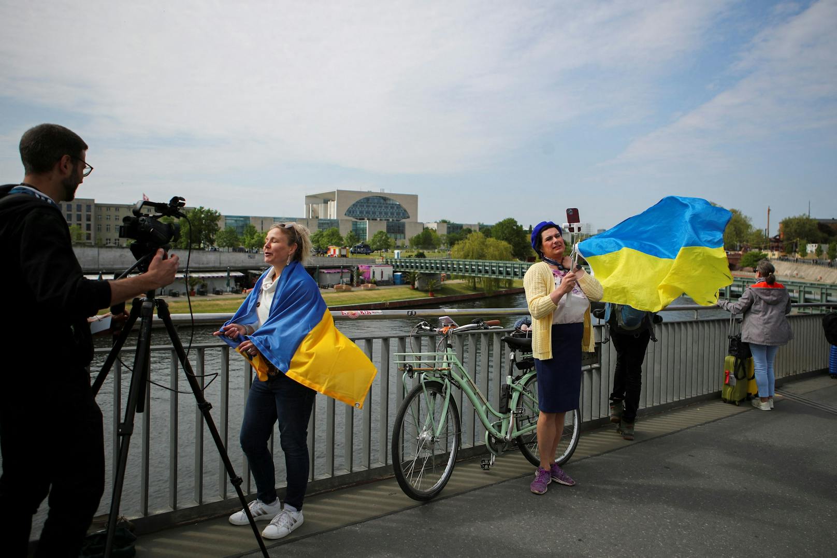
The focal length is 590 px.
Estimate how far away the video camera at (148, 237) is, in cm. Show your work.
Endpoints: (141, 200), (141, 273)
Physical span: about 30.3 cm
Span in pixels = 273 - 200 = 73 px
Depth = focal length * physical span / span in pixels = 590 * 30.3 / 73 = 244.9 cm
